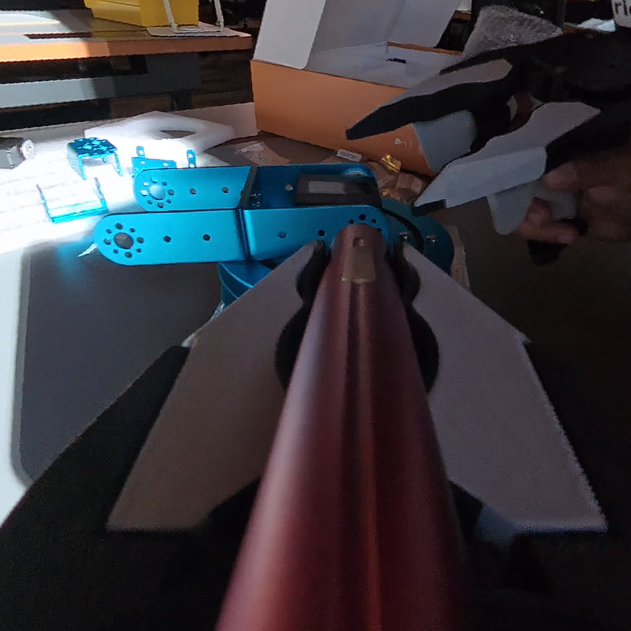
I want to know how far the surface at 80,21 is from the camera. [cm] 139.5
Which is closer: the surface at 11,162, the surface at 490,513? surface at 490,513
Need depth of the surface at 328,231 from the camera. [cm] 21.5
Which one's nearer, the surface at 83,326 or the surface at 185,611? surface at 185,611
